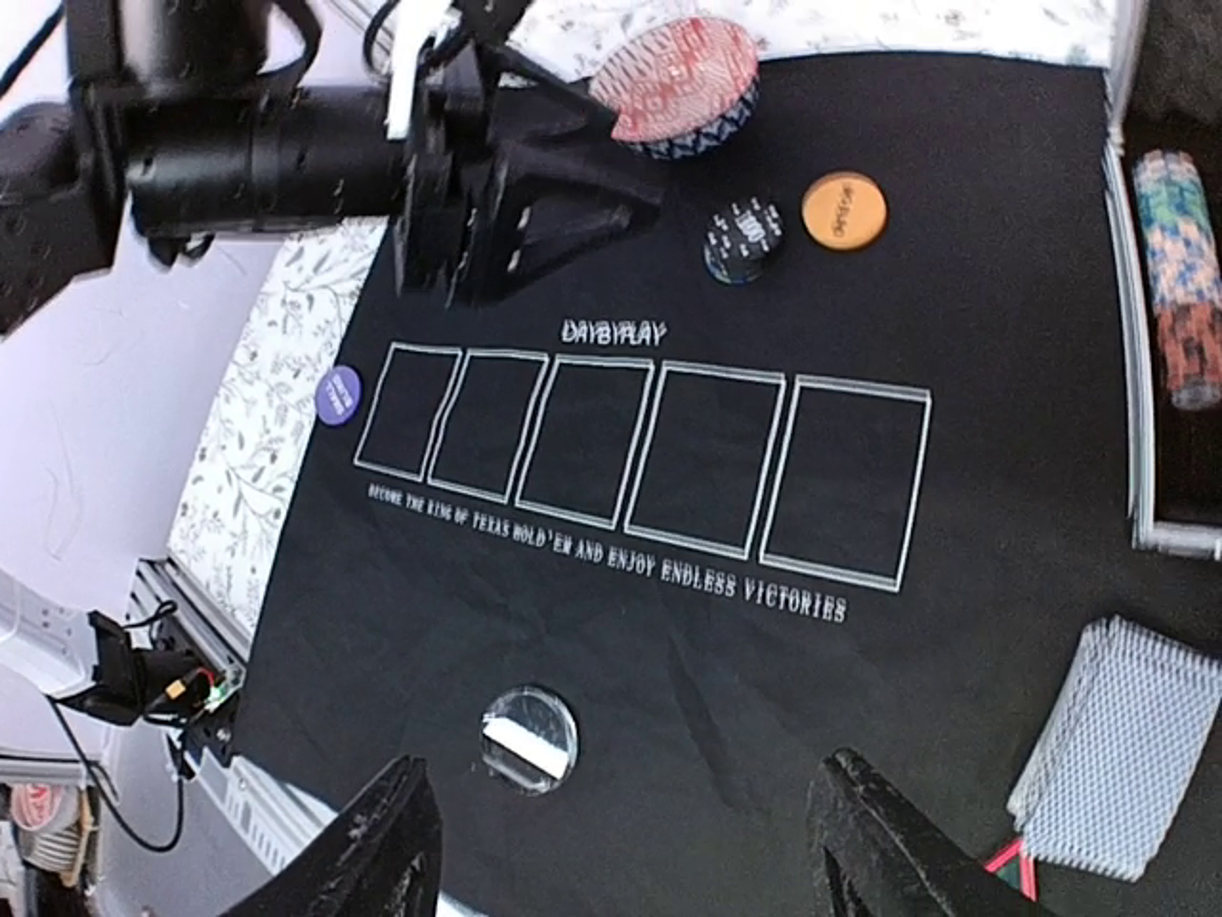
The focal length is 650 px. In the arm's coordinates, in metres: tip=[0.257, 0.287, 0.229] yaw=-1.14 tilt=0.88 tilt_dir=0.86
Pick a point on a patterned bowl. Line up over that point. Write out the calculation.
Patterned bowl: at (680, 85)
Spot straight below the gripper: (835, 701)
Gap right in the image ≈ -0.041 m
Gap up in the image ≈ 0.397 m
Image right, in the arm's axes = (cos(yaw), sin(yaw)) = (cos(-1.14), sin(-1.14)) = (0.418, -0.909)
Image up, in the arm's axes = (-sin(yaw), cos(yaw)) = (0.909, 0.418)
Move = gap right · image right + gap up · image up = -0.041 · (0.418, -0.909) + 0.397 · (0.909, 0.418) = (0.344, 0.203) m
Target = tip + move = (0.257, 0.287) + (0.344, 0.203) = (0.601, 0.490) m
Distance to move = √(0.344² + 0.203²) = 0.399 m
Lined up to begin with (within 0.02 m)? 0.399 ≥ 0.02, so no
